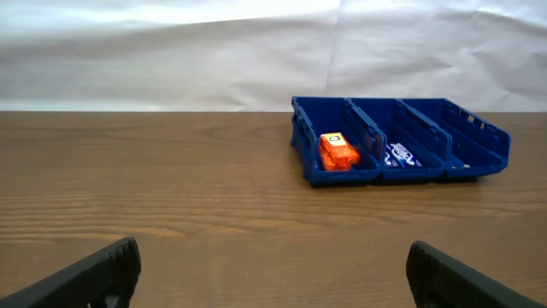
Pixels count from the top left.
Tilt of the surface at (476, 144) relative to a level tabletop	84°
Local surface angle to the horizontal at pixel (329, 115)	86°
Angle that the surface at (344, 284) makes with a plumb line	90°
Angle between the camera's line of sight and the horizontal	31°
